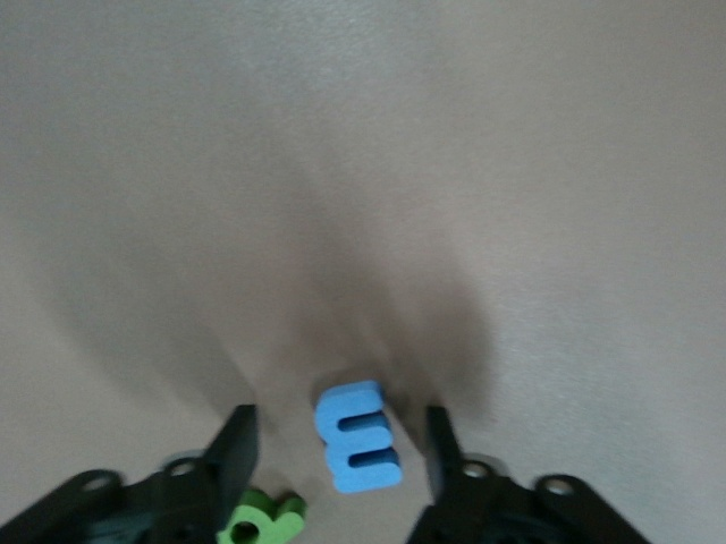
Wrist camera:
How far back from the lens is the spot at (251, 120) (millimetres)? It's about 136 millimetres away.
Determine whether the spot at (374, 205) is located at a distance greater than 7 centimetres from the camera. yep
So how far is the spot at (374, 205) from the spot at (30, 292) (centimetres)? About 12.5 centimetres.
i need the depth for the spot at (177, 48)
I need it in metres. It's roughly 0.134 metres from the lens.
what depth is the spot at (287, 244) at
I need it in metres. About 0.143 metres from the camera.
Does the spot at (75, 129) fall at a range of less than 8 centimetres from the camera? nope
